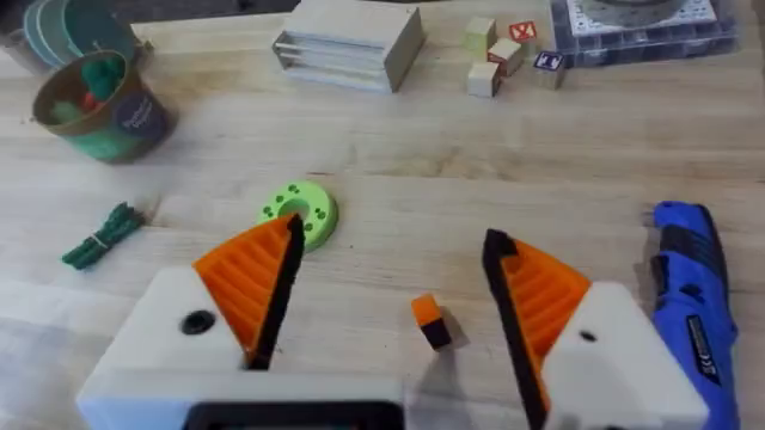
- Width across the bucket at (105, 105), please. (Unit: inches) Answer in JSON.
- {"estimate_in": 4.6}
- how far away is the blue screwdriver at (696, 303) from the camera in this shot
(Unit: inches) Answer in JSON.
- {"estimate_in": 13.2}
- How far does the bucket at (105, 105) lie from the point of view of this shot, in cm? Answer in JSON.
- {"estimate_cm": 53.9}
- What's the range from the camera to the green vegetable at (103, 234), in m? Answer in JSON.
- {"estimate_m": 0.535}
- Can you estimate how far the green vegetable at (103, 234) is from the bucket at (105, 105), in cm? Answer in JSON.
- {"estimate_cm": 15.9}
